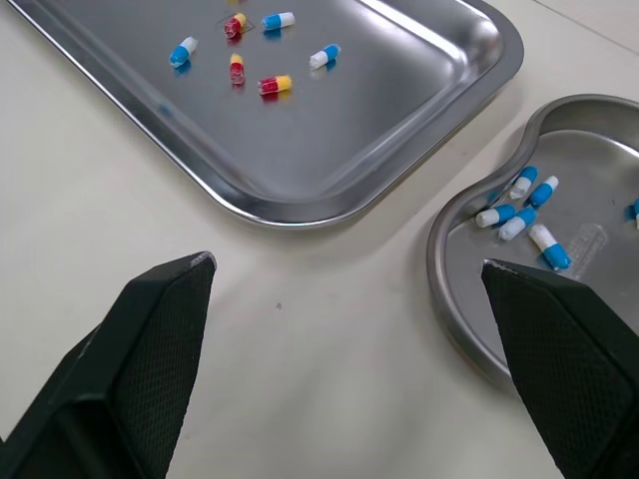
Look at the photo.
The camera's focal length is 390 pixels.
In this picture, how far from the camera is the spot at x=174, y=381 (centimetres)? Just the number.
7.4
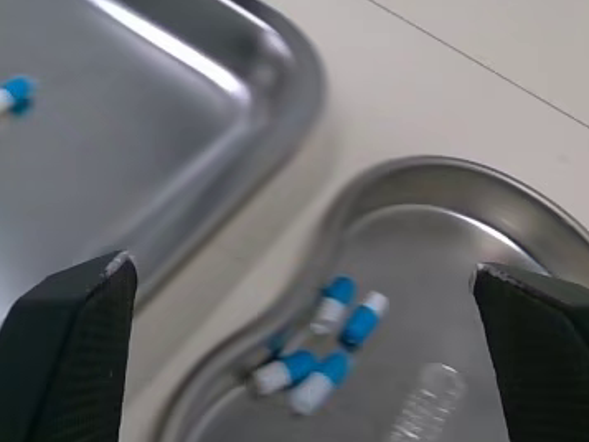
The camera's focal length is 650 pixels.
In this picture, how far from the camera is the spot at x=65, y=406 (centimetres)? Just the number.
6.5
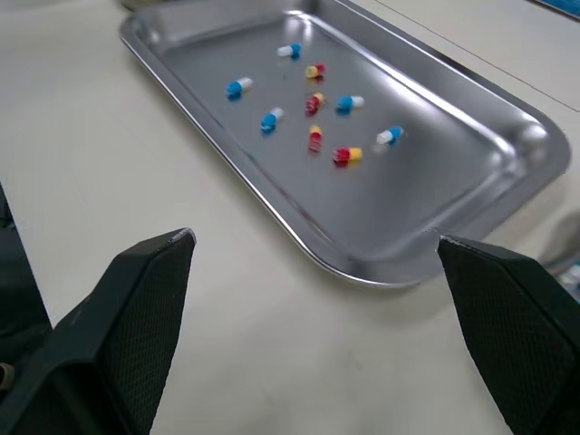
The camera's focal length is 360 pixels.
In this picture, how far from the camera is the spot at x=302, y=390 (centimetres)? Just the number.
14.9
